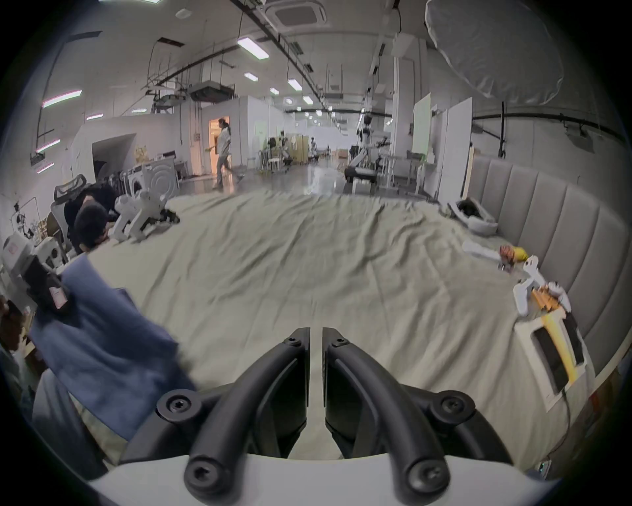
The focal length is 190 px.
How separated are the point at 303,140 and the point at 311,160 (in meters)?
0.777

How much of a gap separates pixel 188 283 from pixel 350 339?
0.323 meters

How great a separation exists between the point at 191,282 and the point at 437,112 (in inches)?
176.30

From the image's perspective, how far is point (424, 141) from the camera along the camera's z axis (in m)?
2.890

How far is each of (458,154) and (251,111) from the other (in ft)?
21.950

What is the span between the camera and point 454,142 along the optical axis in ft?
6.669

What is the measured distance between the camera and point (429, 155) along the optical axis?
2.836 metres

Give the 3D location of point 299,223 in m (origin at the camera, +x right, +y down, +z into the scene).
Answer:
(-0.051, -0.093, 0.582)

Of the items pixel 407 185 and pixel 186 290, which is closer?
pixel 186 290

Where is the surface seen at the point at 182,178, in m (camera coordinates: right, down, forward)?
(-5.032, -2.809, 5.516)

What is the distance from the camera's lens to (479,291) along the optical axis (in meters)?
0.308

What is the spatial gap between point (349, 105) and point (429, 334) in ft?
25.233

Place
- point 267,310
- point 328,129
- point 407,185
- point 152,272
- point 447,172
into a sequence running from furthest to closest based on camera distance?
point 328,129, point 407,185, point 447,172, point 152,272, point 267,310

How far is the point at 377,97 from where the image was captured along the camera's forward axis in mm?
4981

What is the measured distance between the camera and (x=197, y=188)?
13.679ft

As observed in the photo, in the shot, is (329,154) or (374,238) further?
(329,154)

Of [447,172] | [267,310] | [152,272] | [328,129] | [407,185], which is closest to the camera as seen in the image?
[267,310]

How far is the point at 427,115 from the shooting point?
8.499 ft

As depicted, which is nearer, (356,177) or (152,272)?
(152,272)

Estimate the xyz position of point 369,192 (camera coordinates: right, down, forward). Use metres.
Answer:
(0.996, -1.126, 3.260)

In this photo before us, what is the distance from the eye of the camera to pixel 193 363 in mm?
185

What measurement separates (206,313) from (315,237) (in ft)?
1.089

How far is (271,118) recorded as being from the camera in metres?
5.763
